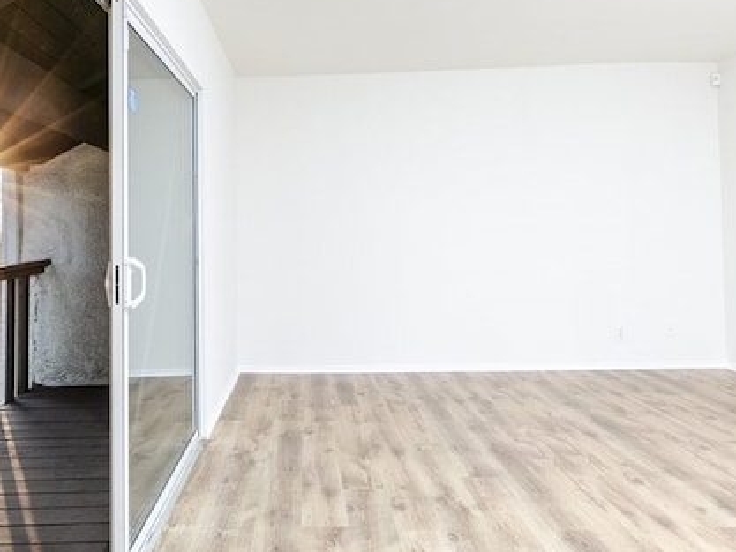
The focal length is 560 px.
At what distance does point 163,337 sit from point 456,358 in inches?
112

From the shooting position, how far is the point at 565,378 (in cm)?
438

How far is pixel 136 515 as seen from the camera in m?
2.00

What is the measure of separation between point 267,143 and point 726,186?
388 cm

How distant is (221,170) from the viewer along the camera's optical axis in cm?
394

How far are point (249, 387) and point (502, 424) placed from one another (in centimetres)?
200

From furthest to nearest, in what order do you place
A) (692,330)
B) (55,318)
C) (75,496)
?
(692,330) → (55,318) → (75,496)

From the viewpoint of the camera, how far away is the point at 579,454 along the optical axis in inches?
108

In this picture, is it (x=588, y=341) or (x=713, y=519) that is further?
(x=588, y=341)

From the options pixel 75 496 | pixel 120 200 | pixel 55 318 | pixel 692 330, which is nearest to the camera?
pixel 120 200

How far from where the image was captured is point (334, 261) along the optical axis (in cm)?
478

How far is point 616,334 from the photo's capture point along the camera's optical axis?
4.66 metres

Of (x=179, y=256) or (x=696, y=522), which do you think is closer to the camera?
(x=696, y=522)

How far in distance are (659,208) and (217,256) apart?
3.62m

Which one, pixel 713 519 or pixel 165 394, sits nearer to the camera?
pixel 713 519

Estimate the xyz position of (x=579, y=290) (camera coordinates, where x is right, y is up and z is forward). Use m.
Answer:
(1.83, -0.13, 4.69)

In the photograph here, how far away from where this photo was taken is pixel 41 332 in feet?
12.8

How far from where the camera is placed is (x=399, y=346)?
15.7ft

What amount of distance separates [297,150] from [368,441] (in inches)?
107

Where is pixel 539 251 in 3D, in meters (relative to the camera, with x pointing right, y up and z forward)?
(1.48, 0.21, 4.71)

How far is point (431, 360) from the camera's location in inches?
187

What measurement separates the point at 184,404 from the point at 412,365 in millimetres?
2312

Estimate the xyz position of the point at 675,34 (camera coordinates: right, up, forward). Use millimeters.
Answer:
(2216, 1737, 3950)
